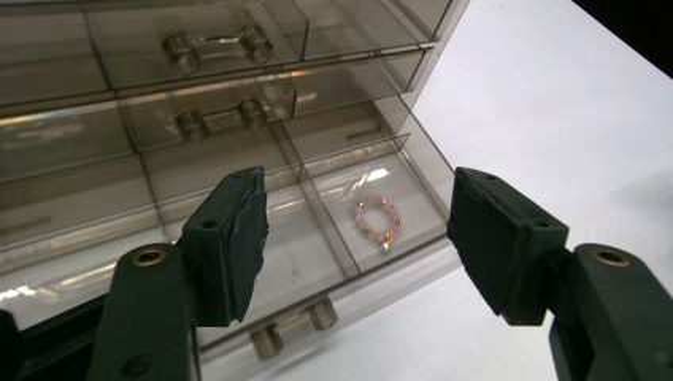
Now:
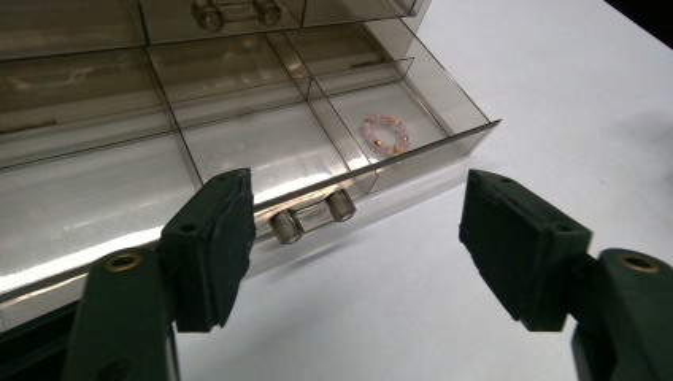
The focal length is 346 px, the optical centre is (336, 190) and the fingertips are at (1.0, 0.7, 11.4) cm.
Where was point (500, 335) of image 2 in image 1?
out of view
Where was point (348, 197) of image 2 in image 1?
[331, 307]
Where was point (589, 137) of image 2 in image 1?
[594, 206]
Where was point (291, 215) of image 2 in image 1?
[271, 333]
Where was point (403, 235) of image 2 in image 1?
[389, 334]
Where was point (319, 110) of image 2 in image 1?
[310, 192]
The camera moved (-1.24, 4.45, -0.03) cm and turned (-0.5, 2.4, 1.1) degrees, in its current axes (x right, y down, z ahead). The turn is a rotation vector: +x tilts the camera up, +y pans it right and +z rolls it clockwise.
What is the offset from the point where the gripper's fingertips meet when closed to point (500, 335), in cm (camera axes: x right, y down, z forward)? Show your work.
Same point in image 1: out of view, so can't triangulate
Estimated depth ~ 14.8 cm
Right of the camera = (x - centre x) * depth / focal length = (500 - 336) * 14.8 / 346 = 7.0 cm
Down from the camera = (y - centre y) * depth / focal length = (335 - 190) * 14.8 / 346 = 6.2 cm
From the fingertips = (right, down, depth) - fingertips = (7.0, 6.2, 14.8) - (1.0, 0.7, 11.4) = (6.0, 5.5, 3.4) cm
Is that point where the fingertips would close? no
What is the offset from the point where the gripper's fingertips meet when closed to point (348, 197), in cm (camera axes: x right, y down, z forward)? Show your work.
Same point in image 1: (331, 307)
Lens distortion: small
Without the rotation = (331, 307) rotated by (0.5, -2.4, -1.1) degrees = (319, 304)
Disparity in y = 304 - 197 = 107 px
Pixels from centre = 304 - 190 = 114 px
Depth = (focal length * move down - pixels from centre * move ahead) / disparity = (346 * 4.45 - 114 * (-0.03)) / 107 = (1539.7 - (-3.42)) / 107 = 1543.12 / 107 = 14.4 cm
Right of the camera = (x - centre x) * depth / focal length = (348 - 336) * 14.4 / 346 = 0.5 cm
Down from the camera = (y - centre y) * depth / focal length = (197 - 190) * 14.4 / 346 = 0.3 cm
From the fingertips = (right, down, depth) - fingertips = (0.5, 0.3, 14.4) - (1.0, 0.7, 11.4) = (-0.5, -0.4, 3.0) cm
Is that point where the fingertips would close? no
